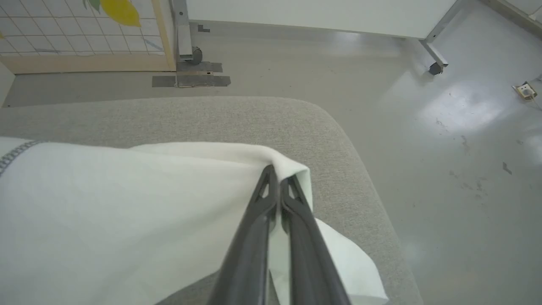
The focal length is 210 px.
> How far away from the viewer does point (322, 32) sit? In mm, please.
It's roughly 956 mm from the lens.
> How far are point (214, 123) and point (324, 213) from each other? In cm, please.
About 14.7 cm apart.
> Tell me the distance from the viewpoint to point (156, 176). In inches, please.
Close to 6.2 in.
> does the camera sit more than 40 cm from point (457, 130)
yes
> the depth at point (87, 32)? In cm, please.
That's 52.3 cm.
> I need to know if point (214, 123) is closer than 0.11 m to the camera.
no
